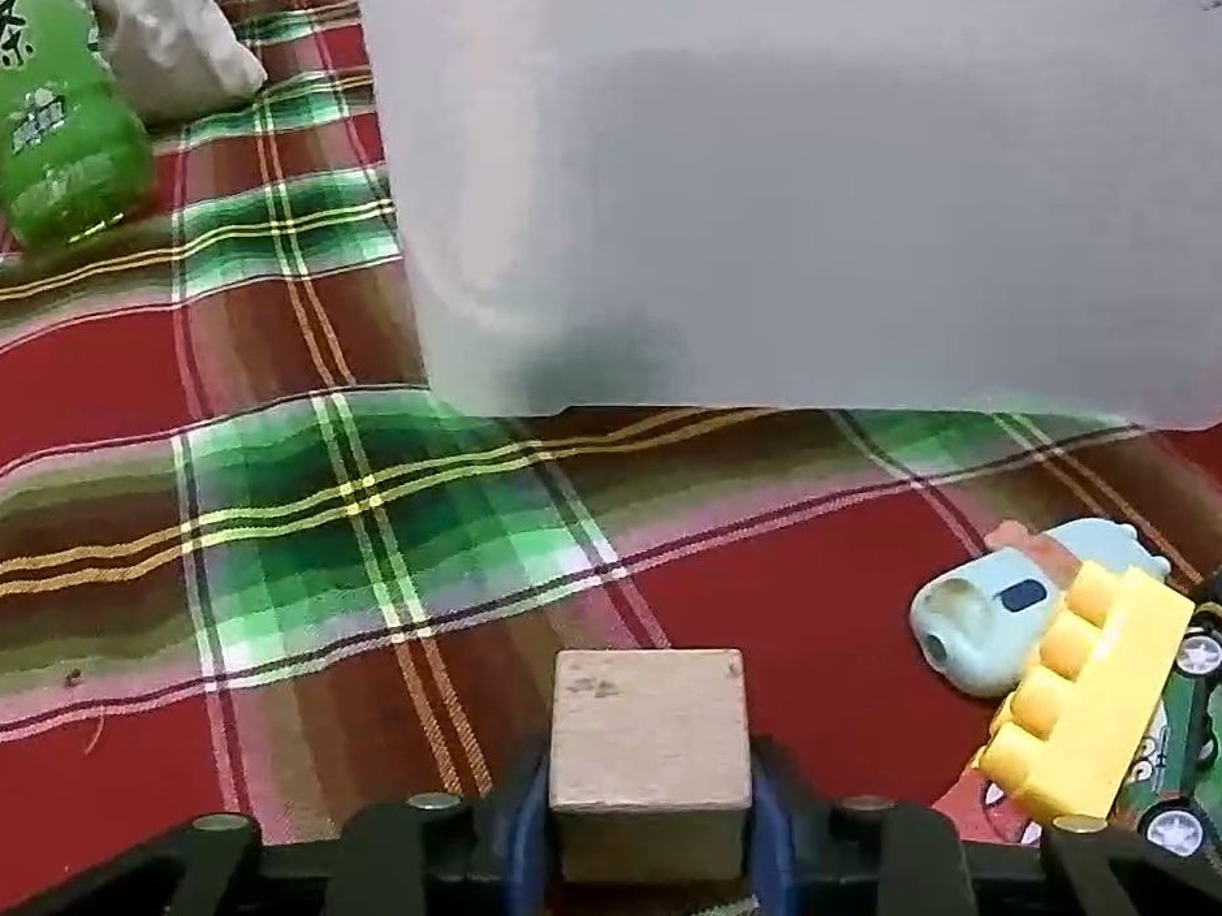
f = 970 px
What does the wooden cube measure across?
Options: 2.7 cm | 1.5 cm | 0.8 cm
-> 2.7 cm
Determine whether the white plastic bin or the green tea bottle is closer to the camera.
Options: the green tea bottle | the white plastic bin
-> the white plastic bin
